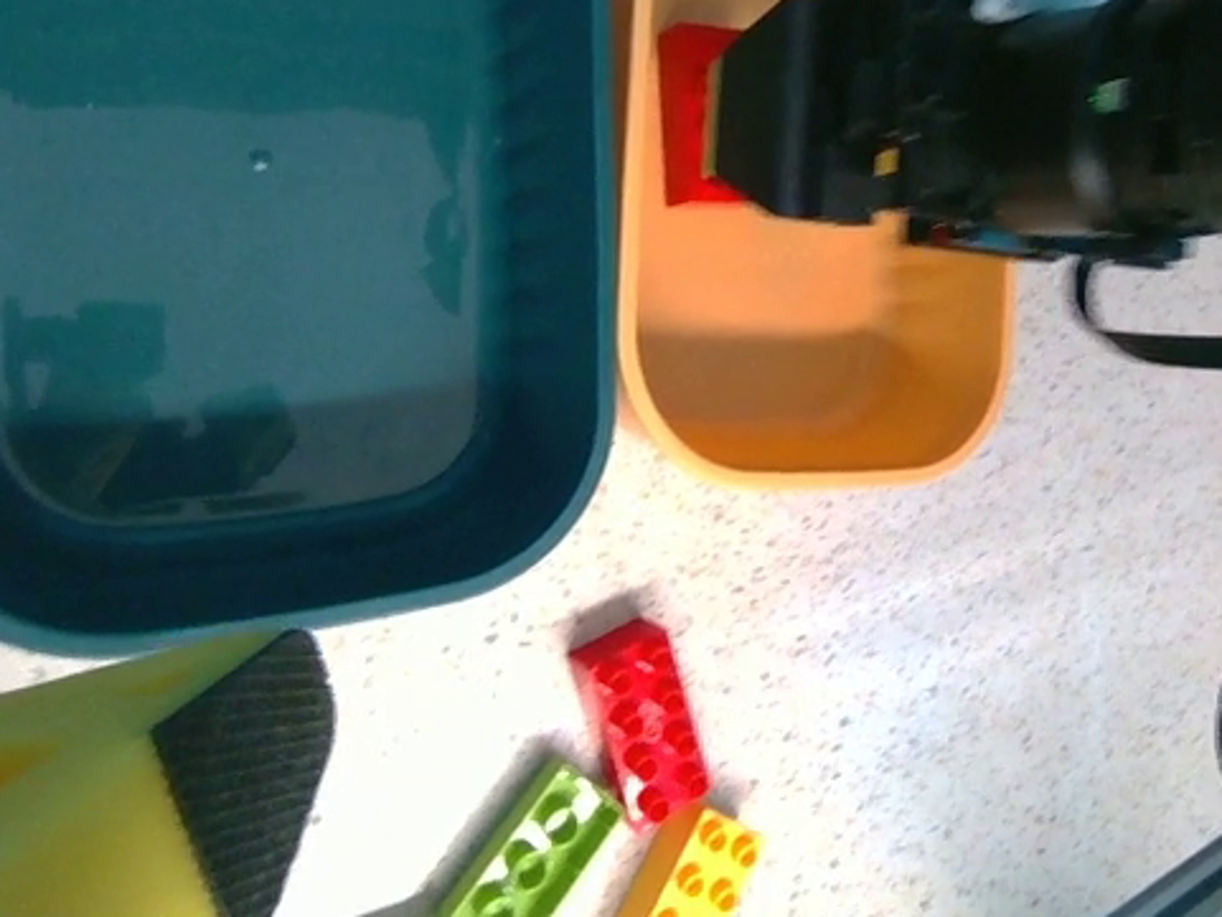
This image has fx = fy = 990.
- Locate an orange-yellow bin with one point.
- (811, 400)
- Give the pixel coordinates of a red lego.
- (641, 717)
